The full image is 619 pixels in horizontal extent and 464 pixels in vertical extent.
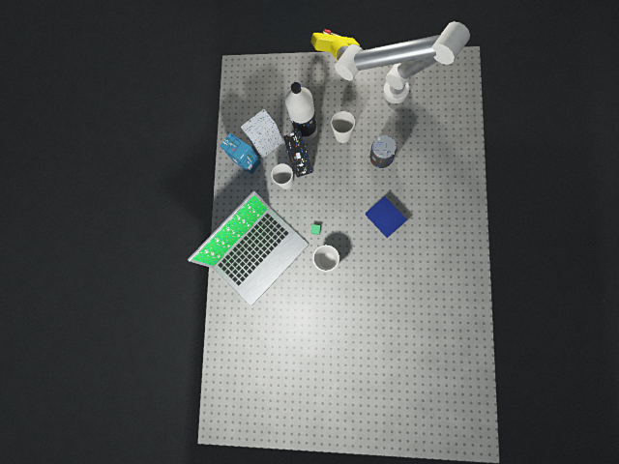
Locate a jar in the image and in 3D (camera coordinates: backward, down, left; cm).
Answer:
[383,151], at (-127.5, -27.4, -25.1)

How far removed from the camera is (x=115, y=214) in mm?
2152

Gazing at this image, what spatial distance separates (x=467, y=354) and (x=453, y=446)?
0.970 ft

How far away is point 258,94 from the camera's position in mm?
1474

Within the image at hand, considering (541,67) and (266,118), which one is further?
(541,67)

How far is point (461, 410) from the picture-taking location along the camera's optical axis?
1.236 m

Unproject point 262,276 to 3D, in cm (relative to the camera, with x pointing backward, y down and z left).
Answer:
(-135.2, 16.2, 16.9)

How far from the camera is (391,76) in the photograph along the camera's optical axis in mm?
1278

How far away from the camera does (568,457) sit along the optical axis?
1.757 metres

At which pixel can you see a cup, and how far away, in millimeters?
(342, 125), 1393 millimeters

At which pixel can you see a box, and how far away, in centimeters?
(298, 154), 124.8 centimeters

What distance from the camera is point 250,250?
1369 mm

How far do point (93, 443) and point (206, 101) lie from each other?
1957 mm

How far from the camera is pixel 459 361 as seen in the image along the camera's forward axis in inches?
49.58

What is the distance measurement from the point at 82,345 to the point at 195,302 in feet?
2.198

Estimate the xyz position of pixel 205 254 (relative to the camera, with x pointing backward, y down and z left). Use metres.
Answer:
(-1.252, 0.076, 0.346)

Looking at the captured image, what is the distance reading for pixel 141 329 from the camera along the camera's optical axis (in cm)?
203.7

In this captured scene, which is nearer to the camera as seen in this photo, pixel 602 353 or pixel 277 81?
pixel 277 81

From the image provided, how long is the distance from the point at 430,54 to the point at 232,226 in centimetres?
79.2

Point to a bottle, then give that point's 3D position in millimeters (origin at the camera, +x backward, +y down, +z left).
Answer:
[302, 111], at (-1196, -383, 23)

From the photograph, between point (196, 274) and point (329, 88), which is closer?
point (329, 88)
